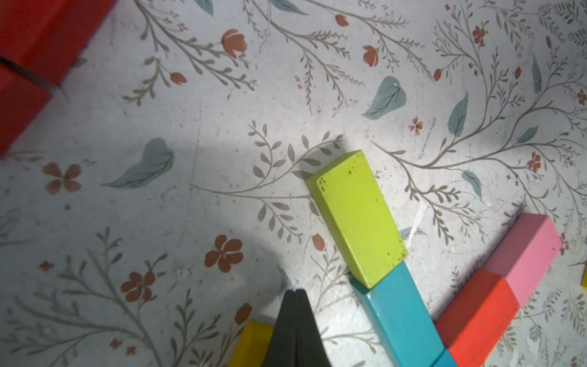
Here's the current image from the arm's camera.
Measured from the camera, the yellow brick near column 250, row 343 is 0.086 metres away.
The Euclidean distance from the point at column 225, row 211 to the yellow brick near column 250, row 343 measures 0.053 metres.
Straight-line distance, the point at column 142, row 87 to the point at column 227, row 199: 0.057 metres.
Measured from the camera, the point at column 142, row 87 is 0.086 metres away.
In this image, the depth of the point at column 265, row 327 is roughly 0.097 metres.
Of the two, the point at column 352, row 68 and the point at column 174, row 170, the one nearest the camera is the point at column 174, row 170.
